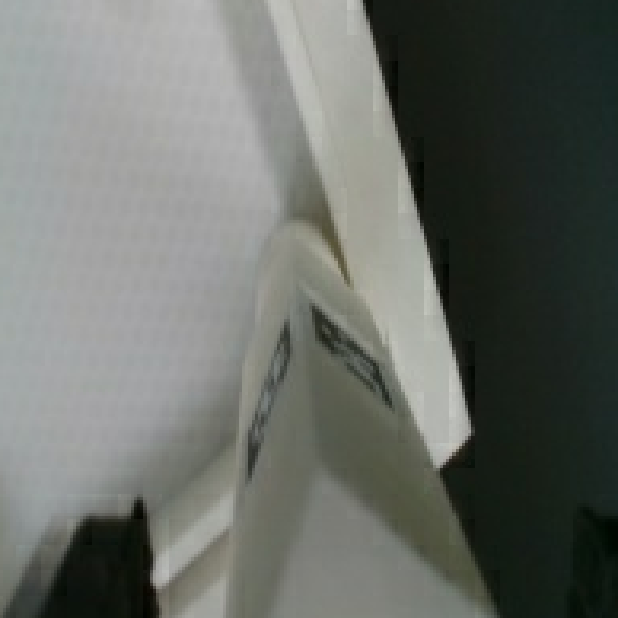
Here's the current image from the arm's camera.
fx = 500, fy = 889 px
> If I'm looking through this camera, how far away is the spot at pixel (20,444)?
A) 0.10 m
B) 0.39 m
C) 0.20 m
C)
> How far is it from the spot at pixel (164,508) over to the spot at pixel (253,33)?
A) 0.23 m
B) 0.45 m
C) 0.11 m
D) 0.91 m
C)
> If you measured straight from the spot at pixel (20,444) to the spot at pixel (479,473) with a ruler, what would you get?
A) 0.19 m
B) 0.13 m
A)
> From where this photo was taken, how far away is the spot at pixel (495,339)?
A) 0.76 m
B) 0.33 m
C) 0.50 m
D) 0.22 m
D)
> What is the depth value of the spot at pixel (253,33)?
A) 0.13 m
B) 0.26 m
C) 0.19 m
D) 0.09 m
C)
